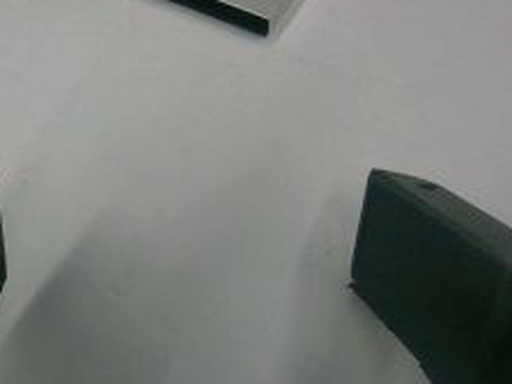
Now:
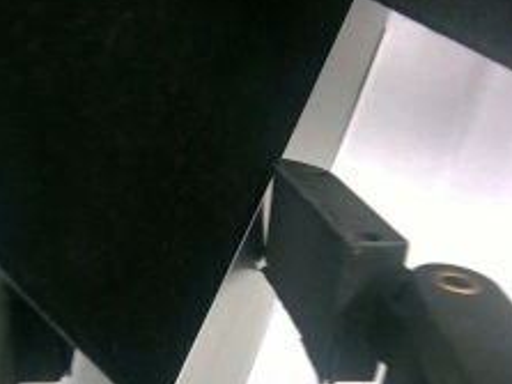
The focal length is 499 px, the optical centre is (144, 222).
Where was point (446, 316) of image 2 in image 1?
on the gripper
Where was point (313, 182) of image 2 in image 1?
on the gripper
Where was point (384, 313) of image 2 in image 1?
on the gripper
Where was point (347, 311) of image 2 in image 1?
on the gripper
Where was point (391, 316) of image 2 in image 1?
on the gripper
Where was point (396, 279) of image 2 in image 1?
on the gripper
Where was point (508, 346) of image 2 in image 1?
out of view
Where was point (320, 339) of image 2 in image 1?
on the gripper
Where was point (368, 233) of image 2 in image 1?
on the gripper
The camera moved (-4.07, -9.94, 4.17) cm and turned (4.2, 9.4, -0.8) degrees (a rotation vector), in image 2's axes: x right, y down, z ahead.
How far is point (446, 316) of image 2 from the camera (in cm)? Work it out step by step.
Same point in image 1: it moves with the camera, so can't triangulate
Depth ~ 6.5 cm
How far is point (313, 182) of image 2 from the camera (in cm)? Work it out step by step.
Same point in image 1: it moves with the camera, so can't triangulate
Depth ~ 9.6 cm
